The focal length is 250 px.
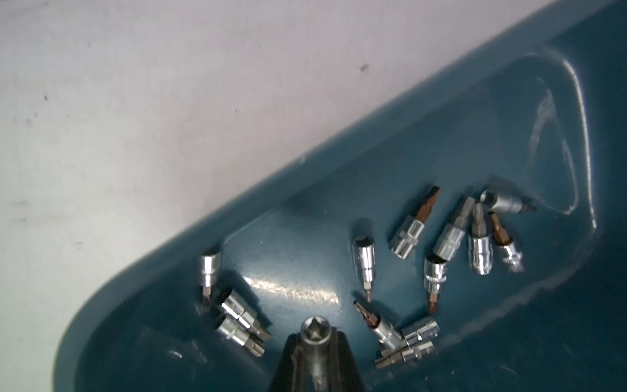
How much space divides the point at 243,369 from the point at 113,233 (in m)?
0.100

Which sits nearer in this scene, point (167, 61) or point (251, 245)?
point (167, 61)

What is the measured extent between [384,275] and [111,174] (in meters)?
0.144

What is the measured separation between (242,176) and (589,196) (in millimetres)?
187

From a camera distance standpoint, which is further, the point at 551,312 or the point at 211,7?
the point at 551,312

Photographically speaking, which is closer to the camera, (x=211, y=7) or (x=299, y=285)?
(x=211, y=7)

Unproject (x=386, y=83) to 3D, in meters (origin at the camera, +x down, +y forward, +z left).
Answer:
(-0.047, 0.113, -0.033)

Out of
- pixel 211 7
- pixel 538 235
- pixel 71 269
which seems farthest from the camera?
pixel 538 235

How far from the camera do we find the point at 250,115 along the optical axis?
4.30 inches

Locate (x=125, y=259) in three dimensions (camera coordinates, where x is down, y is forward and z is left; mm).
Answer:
(30, 119, 95)

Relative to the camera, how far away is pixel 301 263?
0.428 ft

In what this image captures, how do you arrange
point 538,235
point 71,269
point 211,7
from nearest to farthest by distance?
point 211,7, point 71,269, point 538,235

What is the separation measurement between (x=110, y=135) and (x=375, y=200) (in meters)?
0.124

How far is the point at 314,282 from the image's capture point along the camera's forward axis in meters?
0.135

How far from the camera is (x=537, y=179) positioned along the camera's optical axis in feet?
0.443

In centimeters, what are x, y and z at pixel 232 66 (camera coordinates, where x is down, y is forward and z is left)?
(-5.0, 10.3, 3.4)

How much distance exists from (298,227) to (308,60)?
0.071 metres

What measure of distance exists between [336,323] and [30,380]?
17.8 centimetres

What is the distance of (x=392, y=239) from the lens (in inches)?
5.22

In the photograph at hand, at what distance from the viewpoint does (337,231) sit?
0.419 feet

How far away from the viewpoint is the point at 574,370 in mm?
134

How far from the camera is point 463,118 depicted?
0.121 metres

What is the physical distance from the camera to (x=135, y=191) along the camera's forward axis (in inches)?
4.37
